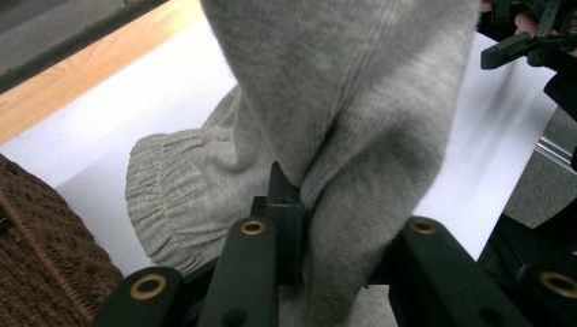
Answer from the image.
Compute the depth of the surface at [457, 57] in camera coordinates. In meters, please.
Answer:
0.064 meters
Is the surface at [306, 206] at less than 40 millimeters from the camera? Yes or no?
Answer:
no
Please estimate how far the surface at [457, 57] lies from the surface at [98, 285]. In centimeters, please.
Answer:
25.0 centimeters
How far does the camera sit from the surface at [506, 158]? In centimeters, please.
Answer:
38.8 centimeters
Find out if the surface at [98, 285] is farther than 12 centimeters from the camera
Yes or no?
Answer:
yes
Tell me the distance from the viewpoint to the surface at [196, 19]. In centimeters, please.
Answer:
48.9 centimeters
